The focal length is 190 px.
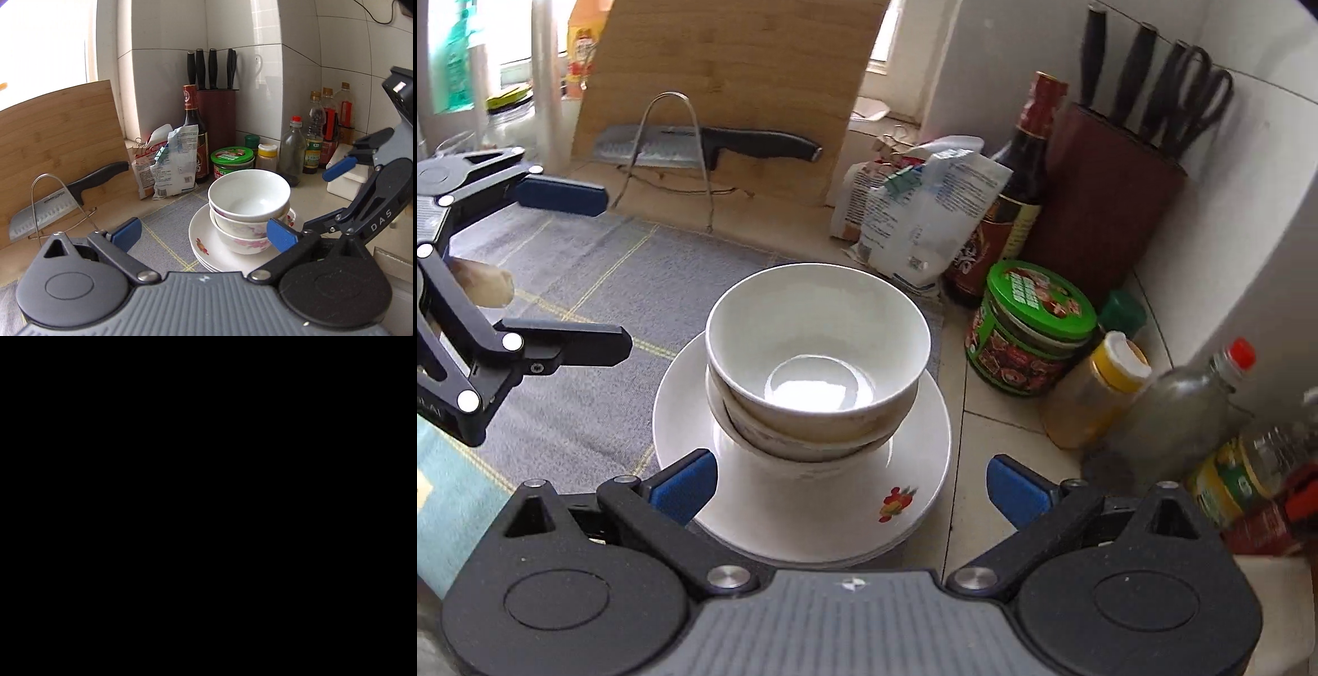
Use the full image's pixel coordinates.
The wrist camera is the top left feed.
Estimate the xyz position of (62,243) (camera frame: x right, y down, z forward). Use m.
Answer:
(-0.071, 0.035, 0.072)

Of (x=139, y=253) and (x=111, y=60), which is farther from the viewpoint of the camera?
(x=111, y=60)

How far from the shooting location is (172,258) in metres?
0.279

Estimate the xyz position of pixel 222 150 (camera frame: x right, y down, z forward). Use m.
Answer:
(0.045, -0.056, 0.480)

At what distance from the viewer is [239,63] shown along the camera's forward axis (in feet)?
1.509

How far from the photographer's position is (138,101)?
428mm

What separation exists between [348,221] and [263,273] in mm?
111

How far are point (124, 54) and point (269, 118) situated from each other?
41.2cm

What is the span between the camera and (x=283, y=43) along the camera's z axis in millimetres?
352

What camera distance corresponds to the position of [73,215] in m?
0.293

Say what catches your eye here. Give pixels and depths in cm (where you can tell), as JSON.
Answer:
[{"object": "plain white bowl", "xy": [249, 192], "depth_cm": 28.3}, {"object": "knife block", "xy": [217, 122], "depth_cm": 47.7}, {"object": "green-lidded jar", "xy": [232, 160], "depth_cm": 41.4}, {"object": "soy sauce bottle", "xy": [202, 148], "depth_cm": 45.1}, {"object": "wire rack", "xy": [76, 201]}, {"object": "wooden cutting board", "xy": [59, 129], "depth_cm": 28.3}]

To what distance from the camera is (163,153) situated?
0.400 meters

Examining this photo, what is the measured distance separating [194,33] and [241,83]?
21.5 cm

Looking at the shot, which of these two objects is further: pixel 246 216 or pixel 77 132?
pixel 77 132

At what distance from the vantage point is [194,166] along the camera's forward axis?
0.438 m

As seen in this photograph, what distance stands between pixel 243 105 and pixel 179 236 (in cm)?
38.1

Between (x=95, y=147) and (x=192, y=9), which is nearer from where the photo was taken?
(x=95, y=147)

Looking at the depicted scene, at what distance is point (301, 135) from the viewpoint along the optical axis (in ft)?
1.321
